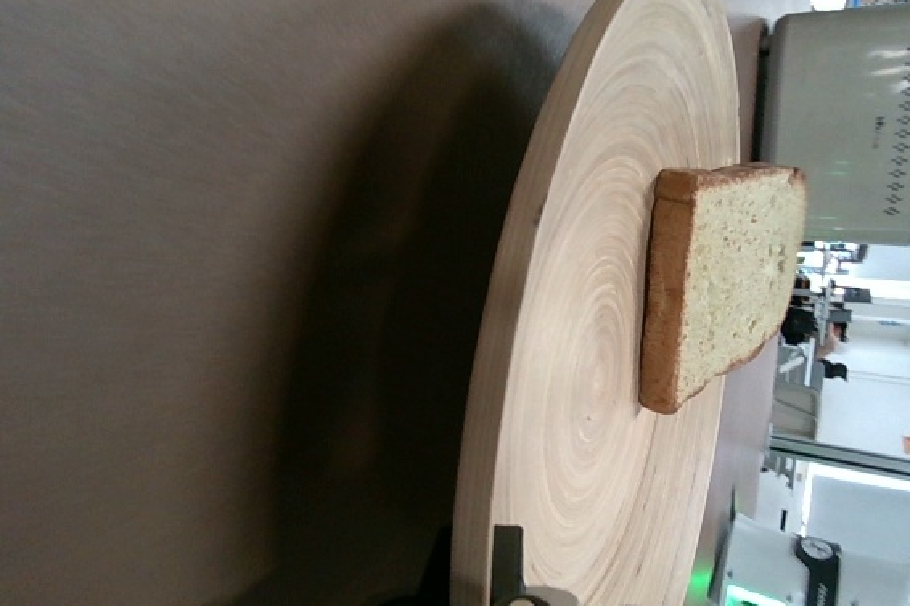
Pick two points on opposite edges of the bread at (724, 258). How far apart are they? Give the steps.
Physical span ≈ 10.1 cm
Edges: (714, 378), (732, 166)
Span in pixels = √((732 - 714)² + (378 - 166)²) = 213 px
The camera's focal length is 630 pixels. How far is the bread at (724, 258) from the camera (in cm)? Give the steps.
Distance = focal length · physical span / span in pixels = 630 · 10.1 / 213 = 29.9 cm
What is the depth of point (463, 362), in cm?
18.9
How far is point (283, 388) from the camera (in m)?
0.126
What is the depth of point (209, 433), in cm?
11.2
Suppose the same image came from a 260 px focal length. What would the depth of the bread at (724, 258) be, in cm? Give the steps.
Distance = focal length · physical span / span in pixels = 260 · 10.1 / 213 = 12.3 cm
